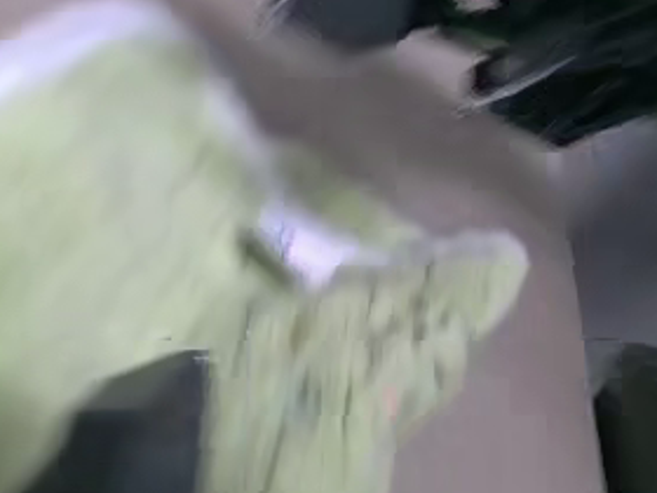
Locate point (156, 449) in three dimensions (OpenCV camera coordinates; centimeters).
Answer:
(-1.5, 1.8, 8.0)

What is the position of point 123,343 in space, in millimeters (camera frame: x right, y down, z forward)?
(-42, 20, 186)

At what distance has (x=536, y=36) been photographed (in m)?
0.24

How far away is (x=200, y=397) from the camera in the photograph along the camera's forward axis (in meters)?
0.10

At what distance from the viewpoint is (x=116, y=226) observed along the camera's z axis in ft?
0.70

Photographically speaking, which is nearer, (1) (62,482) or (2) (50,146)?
(1) (62,482)

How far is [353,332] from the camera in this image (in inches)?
7.81

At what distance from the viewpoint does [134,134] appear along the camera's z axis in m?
0.24

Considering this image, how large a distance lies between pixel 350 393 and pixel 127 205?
73 mm

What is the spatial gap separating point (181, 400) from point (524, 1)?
0.602 ft

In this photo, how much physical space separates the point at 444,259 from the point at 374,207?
0.278 feet

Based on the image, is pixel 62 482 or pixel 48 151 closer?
pixel 62 482

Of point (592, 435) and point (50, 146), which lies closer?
point (50, 146)

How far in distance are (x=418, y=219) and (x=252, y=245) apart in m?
0.13

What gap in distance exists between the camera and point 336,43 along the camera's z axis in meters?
0.23

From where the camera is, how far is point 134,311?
0.20 m

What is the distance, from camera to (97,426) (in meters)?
0.08

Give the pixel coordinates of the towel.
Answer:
(15, 304)
